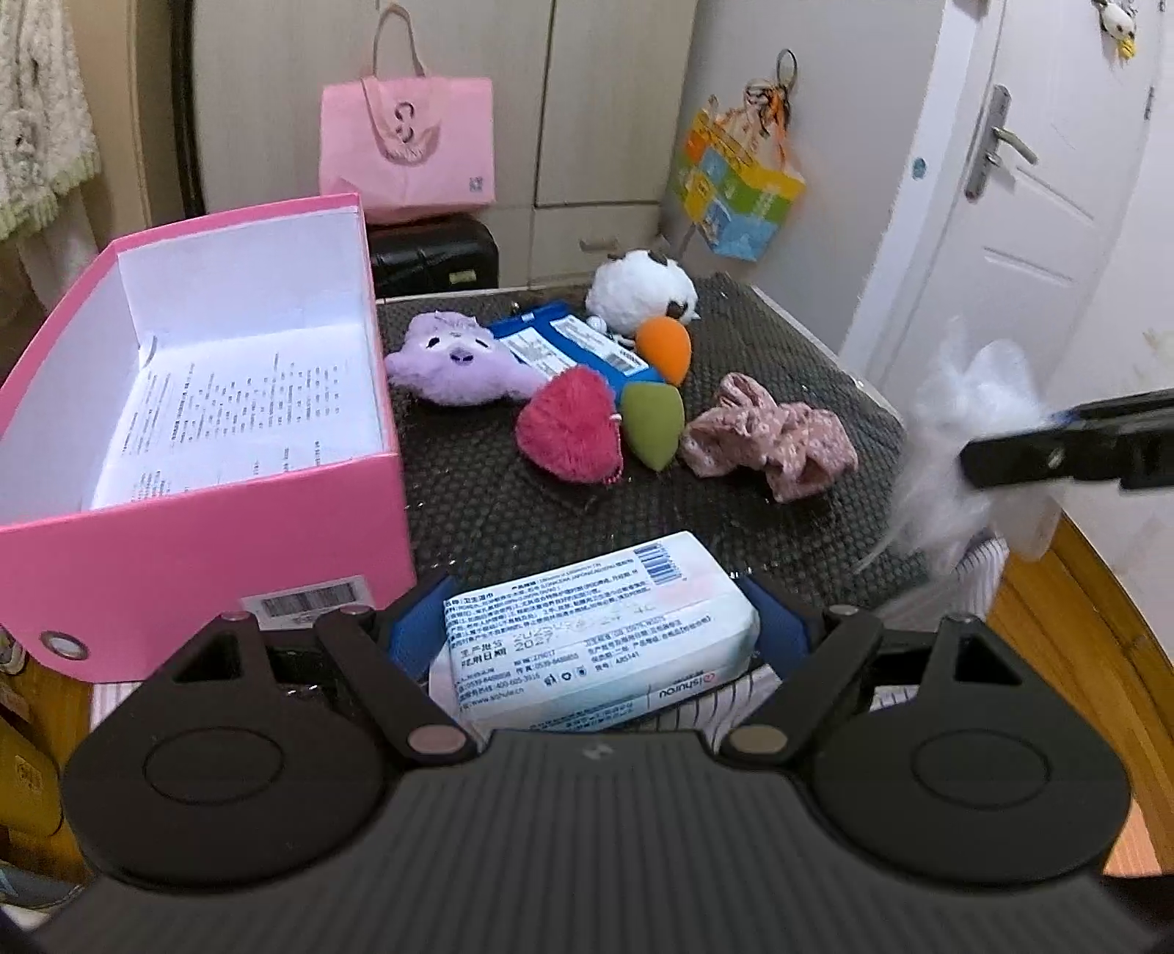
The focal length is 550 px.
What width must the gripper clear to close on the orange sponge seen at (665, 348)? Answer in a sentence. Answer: To fit around the orange sponge seen at (665, 348), the fingers should spread 1.9 inches.
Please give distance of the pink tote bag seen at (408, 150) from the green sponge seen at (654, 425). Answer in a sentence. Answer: The distance from the pink tote bag seen at (408, 150) to the green sponge seen at (654, 425) is 31.9 inches.
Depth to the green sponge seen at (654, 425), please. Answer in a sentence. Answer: Along the camera's viewing axis, the green sponge seen at (654, 425) is 12.5 inches out.
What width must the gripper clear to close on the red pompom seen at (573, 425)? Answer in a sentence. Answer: The estimated width of the red pompom seen at (573, 425) is 2.3 inches.
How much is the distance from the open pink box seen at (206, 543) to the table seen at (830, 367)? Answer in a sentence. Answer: The open pink box seen at (206, 543) and the table seen at (830, 367) sit about 18.7 inches from each other.
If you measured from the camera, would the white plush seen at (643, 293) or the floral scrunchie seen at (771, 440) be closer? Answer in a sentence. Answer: Between the white plush seen at (643, 293) and the floral scrunchie seen at (771, 440), the lens is nearest to the floral scrunchie.
